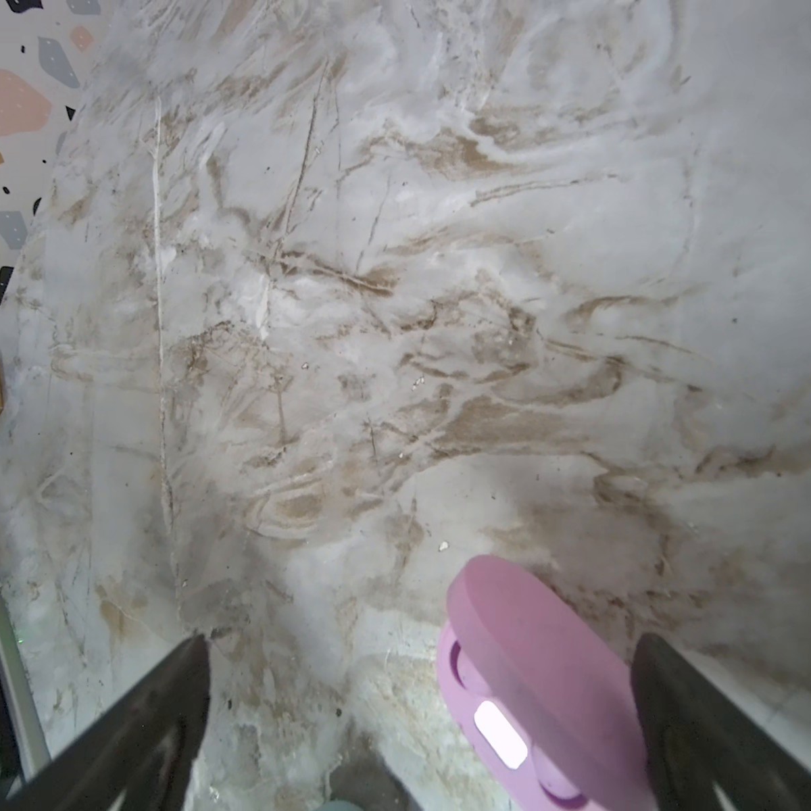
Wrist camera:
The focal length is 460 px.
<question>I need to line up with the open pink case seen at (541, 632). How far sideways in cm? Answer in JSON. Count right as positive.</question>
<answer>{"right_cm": 3.0}</answer>
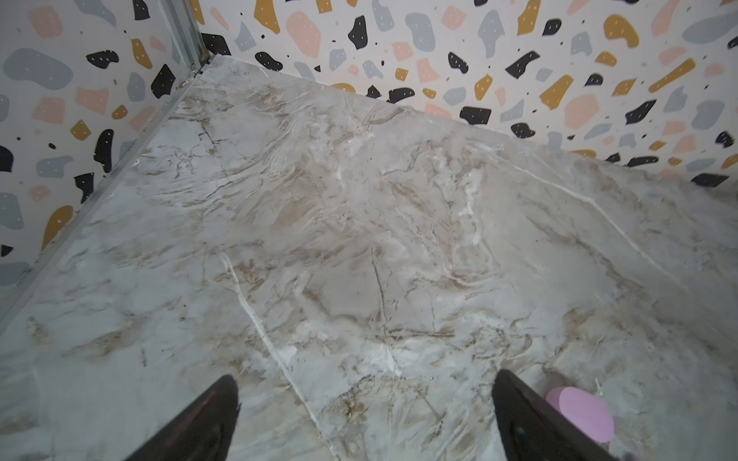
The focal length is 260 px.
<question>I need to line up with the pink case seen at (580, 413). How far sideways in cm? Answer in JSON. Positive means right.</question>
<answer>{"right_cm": 22.2}</answer>
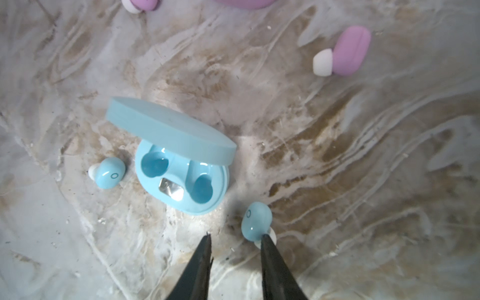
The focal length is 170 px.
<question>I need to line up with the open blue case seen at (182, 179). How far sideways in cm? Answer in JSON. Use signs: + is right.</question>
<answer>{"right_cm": -2.9}</answer>
